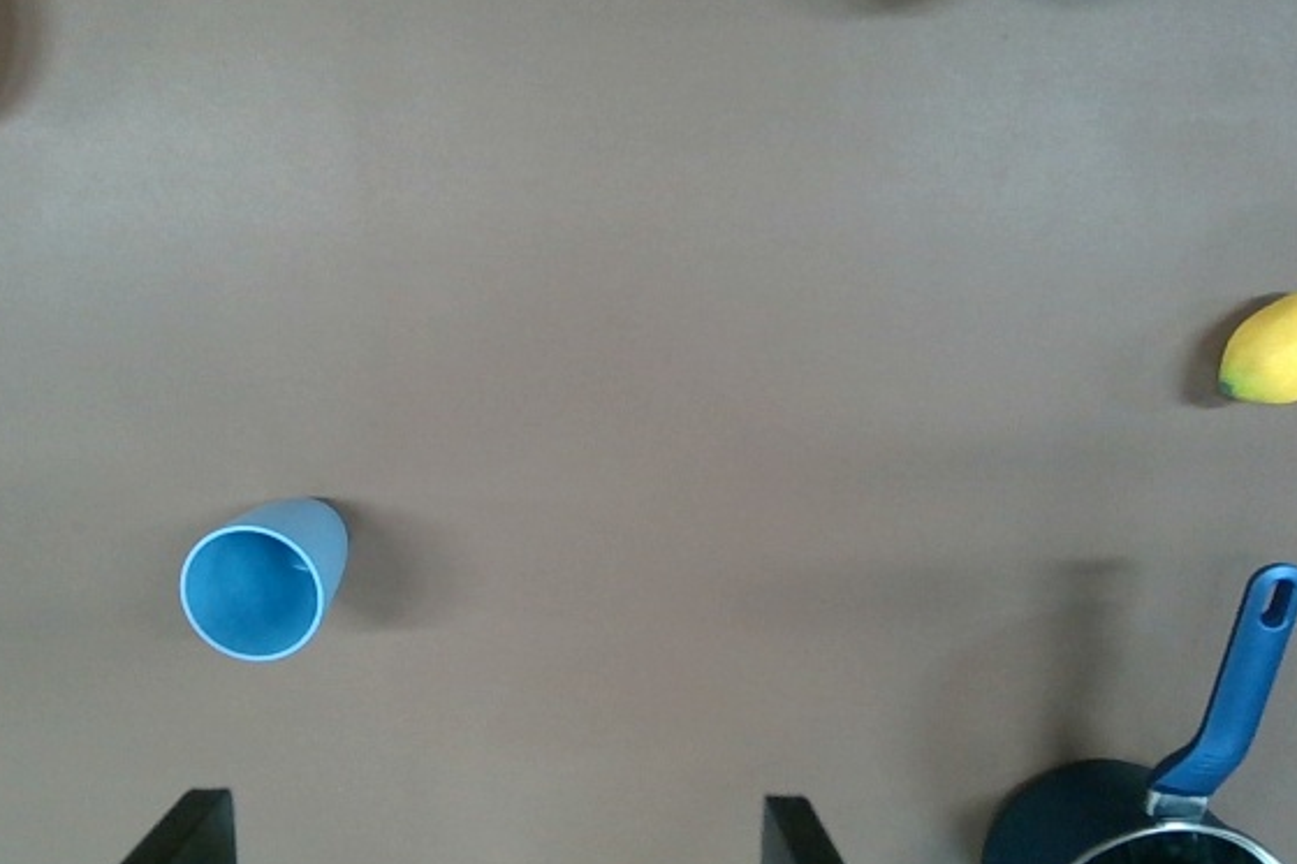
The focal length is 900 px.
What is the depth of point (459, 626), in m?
0.599
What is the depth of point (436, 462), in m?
0.571
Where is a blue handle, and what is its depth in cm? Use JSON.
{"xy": [1200, 765], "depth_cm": 52.5}
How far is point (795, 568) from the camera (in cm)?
58.6
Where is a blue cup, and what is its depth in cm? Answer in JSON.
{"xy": [260, 580], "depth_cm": 55.3}
